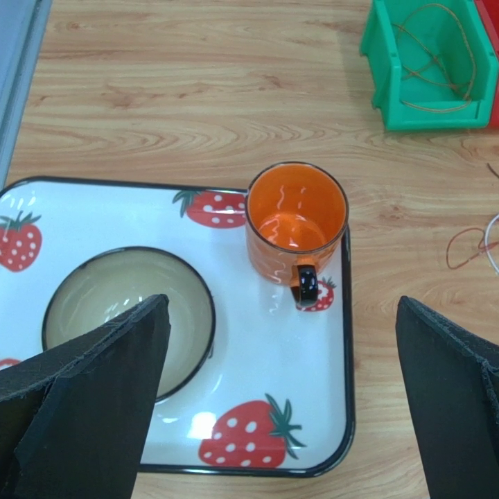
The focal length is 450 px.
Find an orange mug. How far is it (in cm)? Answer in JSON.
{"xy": [298, 206], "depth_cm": 45.0}
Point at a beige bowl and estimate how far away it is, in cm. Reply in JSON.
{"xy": [129, 274], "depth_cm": 37.5}
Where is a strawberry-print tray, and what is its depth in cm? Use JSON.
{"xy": [258, 418], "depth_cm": 38.6}
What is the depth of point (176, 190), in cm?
46.5
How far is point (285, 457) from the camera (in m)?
0.371
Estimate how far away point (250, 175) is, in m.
0.494
